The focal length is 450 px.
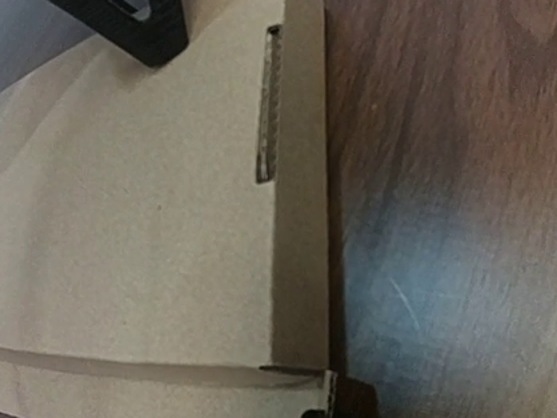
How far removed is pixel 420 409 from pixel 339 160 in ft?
0.24

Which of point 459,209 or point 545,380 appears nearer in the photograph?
point 545,380

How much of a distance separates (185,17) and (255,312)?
0.313ft

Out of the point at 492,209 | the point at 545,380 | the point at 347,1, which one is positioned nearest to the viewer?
the point at 545,380

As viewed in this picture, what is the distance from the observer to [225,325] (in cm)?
8.9

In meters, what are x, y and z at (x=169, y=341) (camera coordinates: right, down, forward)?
(-0.024, 0.029, 0.094)

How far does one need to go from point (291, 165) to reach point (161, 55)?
0.179 ft

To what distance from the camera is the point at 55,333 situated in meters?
0.12

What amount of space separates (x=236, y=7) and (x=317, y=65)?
3.1 cm

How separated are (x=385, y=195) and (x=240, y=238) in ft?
0.15

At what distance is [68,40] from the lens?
24.8 centimetres

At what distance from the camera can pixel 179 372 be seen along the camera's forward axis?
102 mm

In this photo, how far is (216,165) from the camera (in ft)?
0.34

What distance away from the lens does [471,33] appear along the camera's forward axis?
0.414ft

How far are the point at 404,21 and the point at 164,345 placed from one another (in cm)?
12.4

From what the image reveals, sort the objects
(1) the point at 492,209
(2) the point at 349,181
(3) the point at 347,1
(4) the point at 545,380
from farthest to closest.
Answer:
(3) the point at 347,1 > (2) the point at 349,181 > (1) the point at 492,209 > (4) the point at 545,380

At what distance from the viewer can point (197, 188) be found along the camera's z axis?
0.337 ft

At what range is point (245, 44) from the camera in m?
0.12

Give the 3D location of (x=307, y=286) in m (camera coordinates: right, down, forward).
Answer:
(0.007, 0.018, 0.104)

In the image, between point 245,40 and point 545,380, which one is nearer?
point 545,380

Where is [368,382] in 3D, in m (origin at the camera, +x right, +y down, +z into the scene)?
(0.022, 0.043, 0.103)

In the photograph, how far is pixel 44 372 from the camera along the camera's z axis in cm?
14.9

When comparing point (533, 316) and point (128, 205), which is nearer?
point (533, 316)
